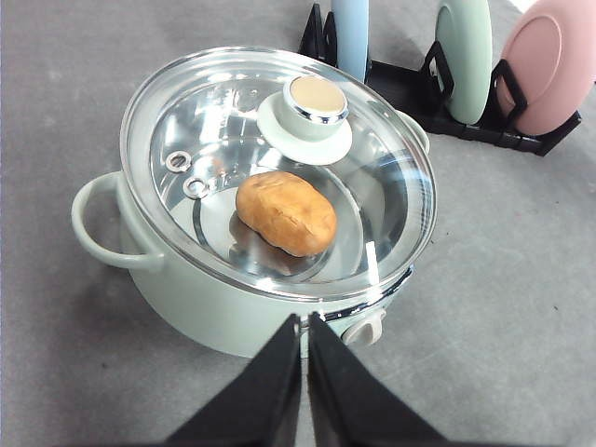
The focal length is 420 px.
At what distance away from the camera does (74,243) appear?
0.386 m

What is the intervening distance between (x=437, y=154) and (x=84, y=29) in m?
0.500

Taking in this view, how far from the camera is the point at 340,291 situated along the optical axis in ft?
0.925

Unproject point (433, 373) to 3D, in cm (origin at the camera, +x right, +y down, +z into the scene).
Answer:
(12.1, 14.8, 41.5)

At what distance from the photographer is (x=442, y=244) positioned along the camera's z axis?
515 millimetres

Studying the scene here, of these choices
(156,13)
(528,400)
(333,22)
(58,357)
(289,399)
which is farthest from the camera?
(156,13)

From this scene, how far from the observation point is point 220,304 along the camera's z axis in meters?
0.278

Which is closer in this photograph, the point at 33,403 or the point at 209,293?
the point at 209,293

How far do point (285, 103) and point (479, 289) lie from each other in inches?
13.30

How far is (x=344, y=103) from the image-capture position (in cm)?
28.9

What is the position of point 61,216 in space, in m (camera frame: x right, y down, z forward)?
(-0.231, -0.006, 0.397)

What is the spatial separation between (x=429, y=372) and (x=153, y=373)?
25.5 centimetres

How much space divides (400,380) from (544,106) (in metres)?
0.426

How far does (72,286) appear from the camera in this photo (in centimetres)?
36.4

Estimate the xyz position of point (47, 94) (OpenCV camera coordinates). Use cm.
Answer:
(-29.1, -14.2, 47.0)

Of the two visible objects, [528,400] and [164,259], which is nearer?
[164,259]

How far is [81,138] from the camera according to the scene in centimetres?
45.1

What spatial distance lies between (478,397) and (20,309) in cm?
41.6

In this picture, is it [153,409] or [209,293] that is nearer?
[209,293]

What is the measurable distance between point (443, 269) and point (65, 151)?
1.409 ft

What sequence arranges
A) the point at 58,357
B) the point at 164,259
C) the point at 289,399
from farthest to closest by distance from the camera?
the point at 58,357
the point at 164,259
the point at 289,399

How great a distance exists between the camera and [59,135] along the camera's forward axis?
445 mm

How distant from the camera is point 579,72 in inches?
20.53
